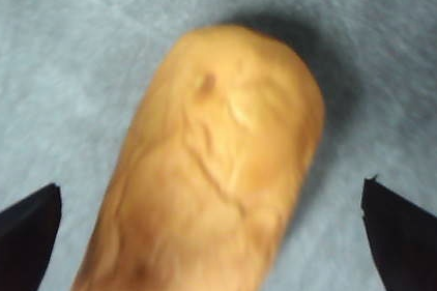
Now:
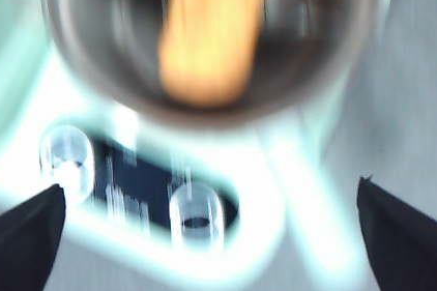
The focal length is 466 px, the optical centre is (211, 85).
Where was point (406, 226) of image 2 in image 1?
on the gripper
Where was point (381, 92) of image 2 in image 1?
out of view
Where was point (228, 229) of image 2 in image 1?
out of view
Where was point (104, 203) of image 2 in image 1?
out of view
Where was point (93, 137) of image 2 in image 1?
out of view
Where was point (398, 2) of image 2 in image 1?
out of view
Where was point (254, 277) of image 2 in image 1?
out of view
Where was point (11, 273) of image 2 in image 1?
on the gripper
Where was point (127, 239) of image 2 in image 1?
out of view
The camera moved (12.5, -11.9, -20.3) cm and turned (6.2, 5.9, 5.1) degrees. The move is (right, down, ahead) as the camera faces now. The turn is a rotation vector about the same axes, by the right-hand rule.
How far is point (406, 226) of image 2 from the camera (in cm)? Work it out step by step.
Match in image 1: it moves with the camera, so can't triangulate
Depth ≈ 9.5 cm
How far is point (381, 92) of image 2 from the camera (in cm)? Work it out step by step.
Match in image 1: out of view, so can't triangulate
Depth ≈ 34.5 cm
